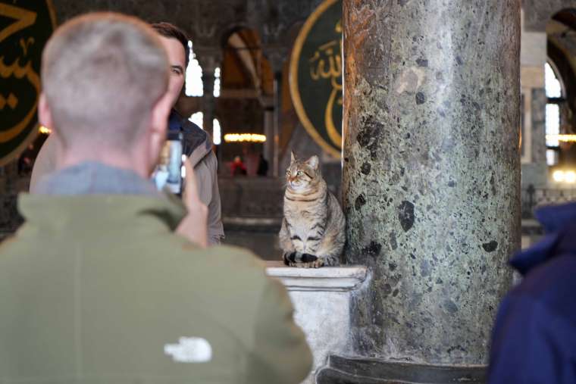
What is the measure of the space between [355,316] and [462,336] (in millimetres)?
399

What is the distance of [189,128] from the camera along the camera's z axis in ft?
8.11

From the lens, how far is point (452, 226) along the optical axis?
297 centimetres

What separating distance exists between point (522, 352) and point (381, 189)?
1970 millimetres

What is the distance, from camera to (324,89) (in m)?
11.1

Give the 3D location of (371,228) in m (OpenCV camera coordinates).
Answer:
(0.30, 0.13, 3.10)

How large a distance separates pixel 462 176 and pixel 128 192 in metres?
2.01

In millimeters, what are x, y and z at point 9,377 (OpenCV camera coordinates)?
(-363, 242, 1122)

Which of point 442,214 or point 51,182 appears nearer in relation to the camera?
point 51,182

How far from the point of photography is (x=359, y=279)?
10.2 ft

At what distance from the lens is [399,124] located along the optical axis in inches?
119

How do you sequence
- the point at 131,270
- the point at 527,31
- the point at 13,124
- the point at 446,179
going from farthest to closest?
1. the point at 527,31
2. the point at 13,124
3. the point at 446,179
4. the point at 131,270

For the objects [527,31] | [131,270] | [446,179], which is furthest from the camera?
[527,31]

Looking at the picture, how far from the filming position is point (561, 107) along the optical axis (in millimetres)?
20141

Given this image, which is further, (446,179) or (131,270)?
(446,179)

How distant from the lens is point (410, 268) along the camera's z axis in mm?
3008

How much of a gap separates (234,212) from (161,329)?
13.9 meters

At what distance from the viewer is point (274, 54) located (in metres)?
16.0

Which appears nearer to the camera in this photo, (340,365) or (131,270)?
(131,270)

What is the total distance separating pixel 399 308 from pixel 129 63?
6.77 feet

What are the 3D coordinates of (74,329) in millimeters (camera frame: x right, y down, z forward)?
(-272, 176, 1099)

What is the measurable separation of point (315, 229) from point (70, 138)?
2.23 m

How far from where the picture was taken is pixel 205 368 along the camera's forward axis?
1.11 metres
